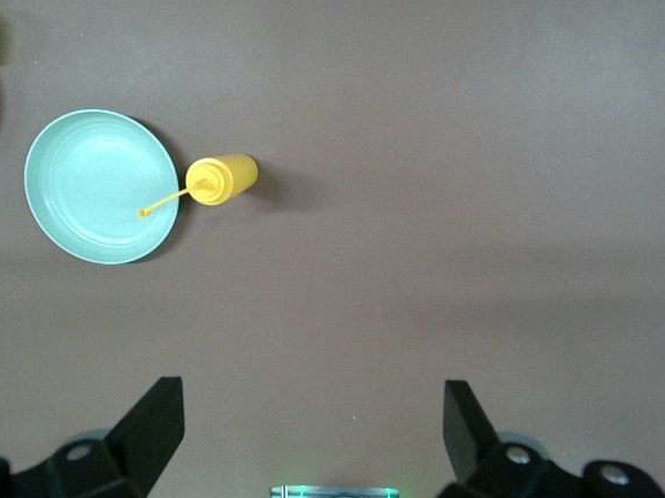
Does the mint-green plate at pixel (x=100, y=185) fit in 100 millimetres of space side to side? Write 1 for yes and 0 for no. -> 0
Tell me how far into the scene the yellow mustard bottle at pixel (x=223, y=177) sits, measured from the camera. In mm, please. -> 442 millimetres
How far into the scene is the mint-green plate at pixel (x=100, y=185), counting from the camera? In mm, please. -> 583 millimetres
